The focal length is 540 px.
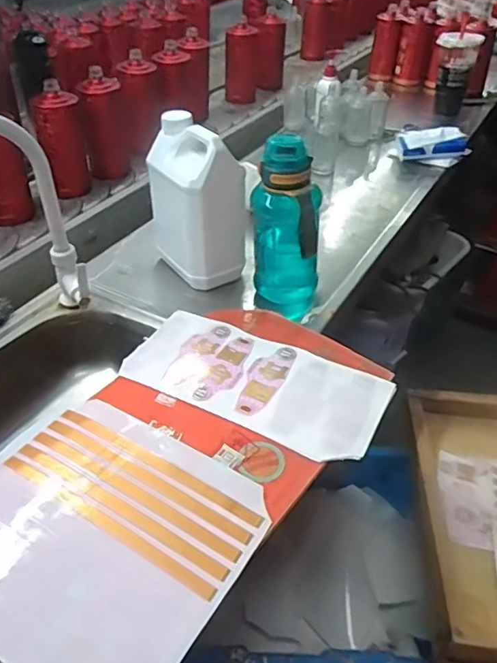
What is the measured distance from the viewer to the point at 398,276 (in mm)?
1234

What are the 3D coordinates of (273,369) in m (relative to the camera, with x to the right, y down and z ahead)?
(0.030, 0.049, 0.691)

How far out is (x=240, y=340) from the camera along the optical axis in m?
0.742

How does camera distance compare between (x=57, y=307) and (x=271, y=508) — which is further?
(x=57, y=307)

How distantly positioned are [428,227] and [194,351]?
0.803m

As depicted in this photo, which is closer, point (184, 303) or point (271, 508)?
point (271, 508)

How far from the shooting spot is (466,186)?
248.9 cm

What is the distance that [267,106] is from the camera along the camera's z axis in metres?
1.499

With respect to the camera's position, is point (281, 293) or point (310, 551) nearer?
point (281, 293)

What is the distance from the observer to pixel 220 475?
57.0 centimetres

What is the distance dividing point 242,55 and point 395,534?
128.3cm

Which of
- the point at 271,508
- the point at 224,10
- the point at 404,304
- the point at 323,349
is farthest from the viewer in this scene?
the point at 224,10

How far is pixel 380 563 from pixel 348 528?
0.263 feet

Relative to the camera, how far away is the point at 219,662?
2.533 feet

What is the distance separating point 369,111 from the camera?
1.341 metres

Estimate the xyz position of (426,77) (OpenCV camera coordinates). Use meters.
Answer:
(0.574, -0.823, 1.785)

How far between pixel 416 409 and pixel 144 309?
18.68 inches

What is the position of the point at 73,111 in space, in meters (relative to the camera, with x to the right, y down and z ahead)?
(-0.350, -0.437, 1.060)

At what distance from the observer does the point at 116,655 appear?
43.0 centimetres

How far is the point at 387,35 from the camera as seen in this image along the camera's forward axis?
5.810ft

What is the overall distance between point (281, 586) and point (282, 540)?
0.259 feet

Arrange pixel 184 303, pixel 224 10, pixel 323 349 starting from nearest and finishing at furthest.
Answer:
pixel 323 349 → pixel 184 303 → pixel 224 10

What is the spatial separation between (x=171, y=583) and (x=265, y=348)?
332mm
